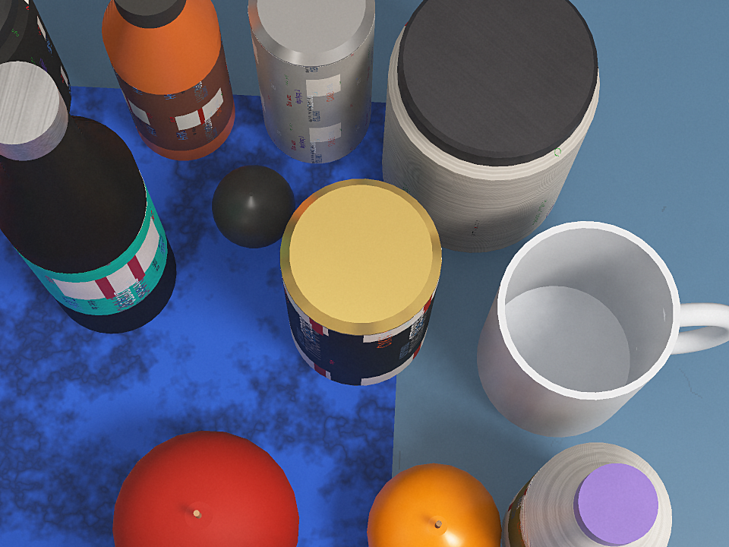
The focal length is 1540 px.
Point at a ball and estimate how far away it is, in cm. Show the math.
Position in the image: (253, 206)
Edges: (233, 242), (270, 168)
Span in the image = sqrt((270 - 233)^2 + (242 - 168)^2) = 83 px
Real span ≈ 3.9 cm
Depth = focal length * real span / span in the image = 1540 * 3.9 / 83 = 72.4 cm
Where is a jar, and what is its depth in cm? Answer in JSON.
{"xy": [488, 114], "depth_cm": 61.8}
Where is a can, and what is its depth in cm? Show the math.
Position in the image: (360, 279)
Edges: (282, 282), (437, 282)
Span in the image = 437 - 282 = 155 px
Real span ≈ 6.3 cm
Depth = focal length * real span / span in the image = 1540 * 6.3 / 155 = 62.6 cm
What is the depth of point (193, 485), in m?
0.645
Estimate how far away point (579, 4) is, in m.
0.784
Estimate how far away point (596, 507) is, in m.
0.573
